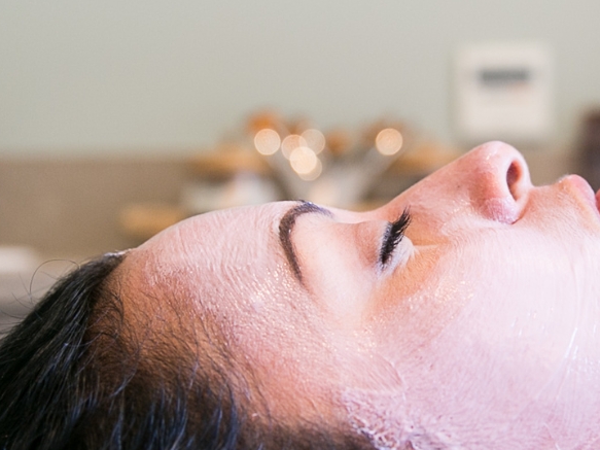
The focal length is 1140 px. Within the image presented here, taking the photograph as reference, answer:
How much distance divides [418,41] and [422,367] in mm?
1900

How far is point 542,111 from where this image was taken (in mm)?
2460

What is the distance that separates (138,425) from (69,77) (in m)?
2.02

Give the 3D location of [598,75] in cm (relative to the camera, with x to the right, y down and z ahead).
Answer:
(65, -33, 246)

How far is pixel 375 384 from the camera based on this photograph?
2.23 ft

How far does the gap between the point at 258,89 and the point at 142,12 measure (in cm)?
31

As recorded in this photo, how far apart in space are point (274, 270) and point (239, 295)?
0.03 m

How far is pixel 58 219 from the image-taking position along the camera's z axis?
2617 millimetres

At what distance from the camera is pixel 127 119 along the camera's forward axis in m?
2.60

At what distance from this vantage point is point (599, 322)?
696 millimetres

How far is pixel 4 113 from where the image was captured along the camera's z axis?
8.58 ft

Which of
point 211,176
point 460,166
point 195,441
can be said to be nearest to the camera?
point 195,441

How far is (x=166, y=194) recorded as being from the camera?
259 centimetres

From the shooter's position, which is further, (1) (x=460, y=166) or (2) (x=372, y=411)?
(1) (x=460, y=166)

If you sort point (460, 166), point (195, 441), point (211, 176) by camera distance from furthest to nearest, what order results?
1. point (211, 176)
2. point (460, 166)
3. point (195, 441)

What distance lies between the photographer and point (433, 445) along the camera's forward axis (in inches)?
26.3

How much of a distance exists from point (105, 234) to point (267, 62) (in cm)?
54

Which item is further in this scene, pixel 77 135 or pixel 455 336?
pixel 77 135

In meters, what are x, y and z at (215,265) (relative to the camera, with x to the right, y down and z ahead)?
(-0.05, 0.03, 0.75)

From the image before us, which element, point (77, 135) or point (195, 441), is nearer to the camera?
point (195, 441)

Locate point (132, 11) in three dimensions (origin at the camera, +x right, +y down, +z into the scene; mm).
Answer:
(-371, -473, 2583)

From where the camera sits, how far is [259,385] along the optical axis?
2.25 feet

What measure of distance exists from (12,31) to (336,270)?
2044 mm
